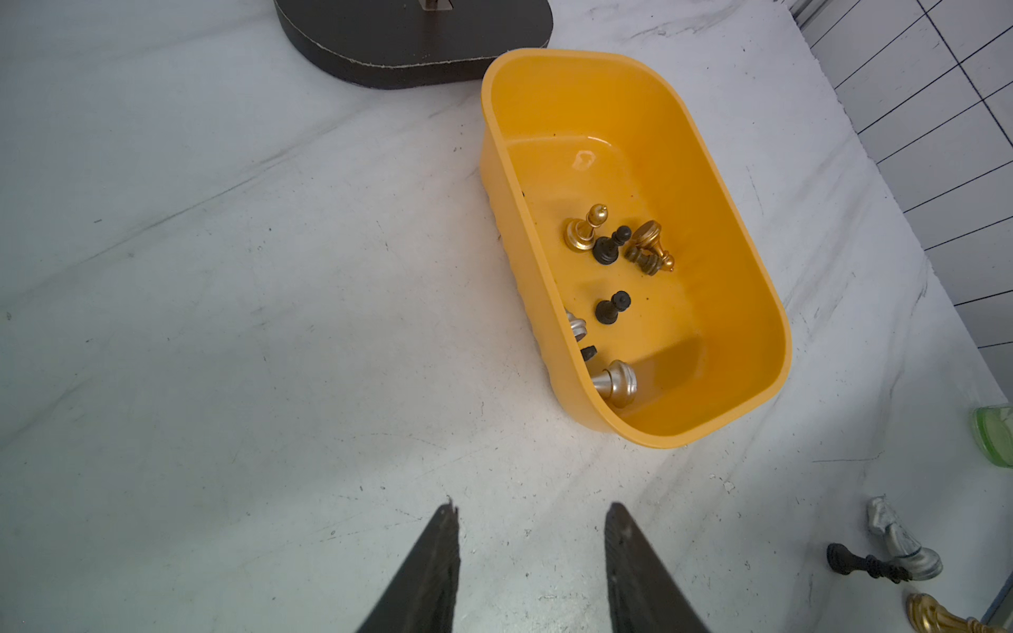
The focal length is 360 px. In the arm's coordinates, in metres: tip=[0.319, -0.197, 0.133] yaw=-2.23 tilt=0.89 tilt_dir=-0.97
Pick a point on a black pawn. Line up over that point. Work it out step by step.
Black pawn: at (607, 310)
Where the gripper would land: (447, 488)
Gap right in the picture ≈ 0.101 m
Gap up in the picture ≈ 0.105 m
Picture right, in the arm's axes = (cos(yaw), sin(yaw)) = (cos(-2.23), sin(-2.23)) = (-0.612, -0.790)
Picture up, in the arm's axes = (-sin(yaw), cos(yaw)) = (0.790, -0.612)
Move = gap right * picture right + gap up * picture up = 0.101 * (-0.612, -0.790) + 0.105 * (0.790, -0.612) = (0.021, -0.144) m
New position = tip + move = (0.319, -0.197) + (0.021, -0.144) = (0.340, -0.341) m
Distance to move = sqrt(0.021^2 + (-0.144)^2) = 0.146 m
Lined up before moving (within 0.02 m)? 0.146 >= 0.02, so no
